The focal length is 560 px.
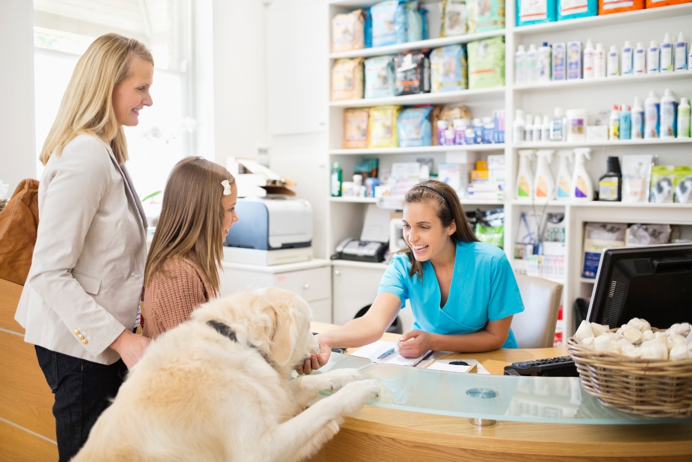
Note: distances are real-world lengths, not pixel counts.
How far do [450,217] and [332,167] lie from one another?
7.65ft

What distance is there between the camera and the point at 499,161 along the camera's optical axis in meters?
3.79

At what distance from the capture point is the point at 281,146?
15.9ft

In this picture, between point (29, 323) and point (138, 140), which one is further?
point (138, 140)

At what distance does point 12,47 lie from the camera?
3336 mm

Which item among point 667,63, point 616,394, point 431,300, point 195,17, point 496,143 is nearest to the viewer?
point 616,394

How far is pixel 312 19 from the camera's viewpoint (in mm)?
4559

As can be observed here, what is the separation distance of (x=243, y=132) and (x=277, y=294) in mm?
3663

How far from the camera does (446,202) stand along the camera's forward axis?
2248mm

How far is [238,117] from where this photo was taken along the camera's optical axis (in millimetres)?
4684

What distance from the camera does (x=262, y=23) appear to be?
4820 millimetres

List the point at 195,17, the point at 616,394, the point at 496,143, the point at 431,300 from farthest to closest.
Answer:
1. the point at 195,17
2. the point at 496,143
3. the point at 431,300
4. the point at 616,394

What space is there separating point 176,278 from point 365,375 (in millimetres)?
539

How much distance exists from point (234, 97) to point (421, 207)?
2915 millimetres

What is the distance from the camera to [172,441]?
108 centimetres

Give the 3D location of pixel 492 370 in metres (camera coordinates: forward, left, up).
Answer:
(1.80, -0.47, -0.45)

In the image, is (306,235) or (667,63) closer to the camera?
(667,63)

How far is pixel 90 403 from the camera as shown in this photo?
1.52 m

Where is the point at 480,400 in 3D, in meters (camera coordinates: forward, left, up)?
(1.18, -0.28, -0.36)

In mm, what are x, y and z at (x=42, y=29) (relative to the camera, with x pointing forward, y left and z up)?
(3662, 1972, 1309)

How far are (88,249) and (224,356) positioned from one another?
22.8 inches

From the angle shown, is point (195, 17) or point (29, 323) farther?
point (195, 17)

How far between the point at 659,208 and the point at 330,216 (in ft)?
7.48
